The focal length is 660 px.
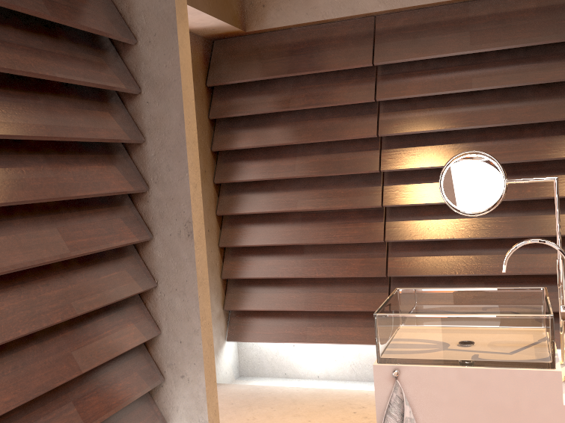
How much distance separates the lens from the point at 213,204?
12.8 feet

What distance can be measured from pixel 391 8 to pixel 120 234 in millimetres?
2021

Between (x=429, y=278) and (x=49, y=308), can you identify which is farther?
(x=429, y=278)

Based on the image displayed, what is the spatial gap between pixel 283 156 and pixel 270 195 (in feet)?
0.77

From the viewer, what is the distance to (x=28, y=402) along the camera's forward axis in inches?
78.6

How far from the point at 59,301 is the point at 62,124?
57 centimetres

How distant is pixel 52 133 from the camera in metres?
2.04

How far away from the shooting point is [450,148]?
137 inches

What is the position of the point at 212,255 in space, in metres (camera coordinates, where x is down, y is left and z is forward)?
(0.25, 0.41, 3.84)

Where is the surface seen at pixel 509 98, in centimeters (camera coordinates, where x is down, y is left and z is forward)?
(-58, -115, 340)

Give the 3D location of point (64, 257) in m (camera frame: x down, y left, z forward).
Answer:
(0.14, 0.68, 2.06)

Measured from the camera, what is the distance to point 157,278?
8.52ft

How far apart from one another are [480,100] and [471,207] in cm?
176

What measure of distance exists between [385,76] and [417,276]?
1086 mm

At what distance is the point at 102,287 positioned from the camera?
7.52ft

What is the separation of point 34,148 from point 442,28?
2270 mm

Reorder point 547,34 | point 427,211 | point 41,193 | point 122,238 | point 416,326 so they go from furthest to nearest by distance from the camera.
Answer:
point 427,211, point 547,34, point 122,238, point 41,193, point 416,326

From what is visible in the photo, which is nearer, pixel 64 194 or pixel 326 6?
pixel 64 194

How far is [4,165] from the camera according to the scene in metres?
1.91

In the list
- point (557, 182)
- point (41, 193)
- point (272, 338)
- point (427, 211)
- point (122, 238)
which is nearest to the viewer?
point (557, 182)

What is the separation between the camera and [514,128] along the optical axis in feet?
11.2

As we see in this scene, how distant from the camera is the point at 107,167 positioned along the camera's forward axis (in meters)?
2.39

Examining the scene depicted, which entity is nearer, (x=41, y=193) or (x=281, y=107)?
(x=41, y=193)
